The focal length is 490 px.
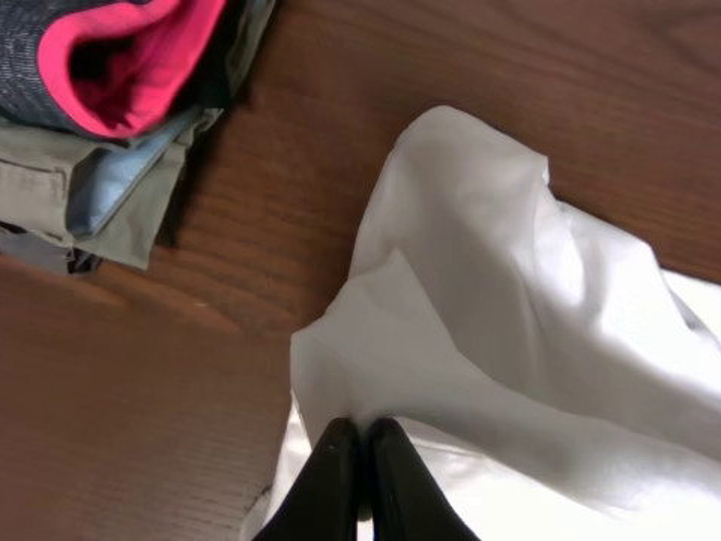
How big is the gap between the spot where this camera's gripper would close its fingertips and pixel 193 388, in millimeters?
169

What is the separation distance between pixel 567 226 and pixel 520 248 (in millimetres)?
28

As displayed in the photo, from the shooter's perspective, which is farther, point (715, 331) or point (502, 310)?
point (715, 331)

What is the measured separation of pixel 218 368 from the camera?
0.799 feet

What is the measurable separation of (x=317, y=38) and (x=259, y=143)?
3.11 inches

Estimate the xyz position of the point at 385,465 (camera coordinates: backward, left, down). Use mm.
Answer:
(-76, -4, 31)

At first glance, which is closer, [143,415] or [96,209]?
[96,209]

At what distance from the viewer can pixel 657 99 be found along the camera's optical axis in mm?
298

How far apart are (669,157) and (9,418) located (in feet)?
1.258

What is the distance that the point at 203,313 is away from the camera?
0.250m

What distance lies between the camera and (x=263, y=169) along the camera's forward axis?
272 mm

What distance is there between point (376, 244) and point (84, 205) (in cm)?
13.3

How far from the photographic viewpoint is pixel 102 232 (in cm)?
21.4

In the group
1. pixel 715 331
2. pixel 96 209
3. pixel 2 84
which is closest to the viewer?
pixel 2 84

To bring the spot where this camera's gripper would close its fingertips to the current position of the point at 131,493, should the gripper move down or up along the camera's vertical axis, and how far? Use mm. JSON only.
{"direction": "down", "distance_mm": 70}

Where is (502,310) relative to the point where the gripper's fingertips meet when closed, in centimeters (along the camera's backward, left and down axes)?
(-13.9, -6.8, -1.5)

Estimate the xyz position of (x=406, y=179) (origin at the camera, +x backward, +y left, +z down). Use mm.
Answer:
(-256, -24, -48)

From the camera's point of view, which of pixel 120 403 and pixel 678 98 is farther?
pixel 678 98

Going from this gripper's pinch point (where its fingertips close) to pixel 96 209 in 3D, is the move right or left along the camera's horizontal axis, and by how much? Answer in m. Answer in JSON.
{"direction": "left", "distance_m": 0.113}

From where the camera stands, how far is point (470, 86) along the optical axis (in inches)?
11.56

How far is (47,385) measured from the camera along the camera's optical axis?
0.779 feet

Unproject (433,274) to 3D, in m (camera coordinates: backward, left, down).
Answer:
(-0.243, -0.036, 0.002)

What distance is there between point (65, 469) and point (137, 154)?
0.151m

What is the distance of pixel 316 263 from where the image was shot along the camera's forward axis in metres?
0.260

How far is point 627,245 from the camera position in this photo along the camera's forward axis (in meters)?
0.230

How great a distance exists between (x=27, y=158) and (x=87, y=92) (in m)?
0.036

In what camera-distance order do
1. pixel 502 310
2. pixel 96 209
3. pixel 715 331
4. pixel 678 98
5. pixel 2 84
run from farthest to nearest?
pixel 678 98, pixel 715 331, pixel 502 310, pixel 96 209, pixel 2 84
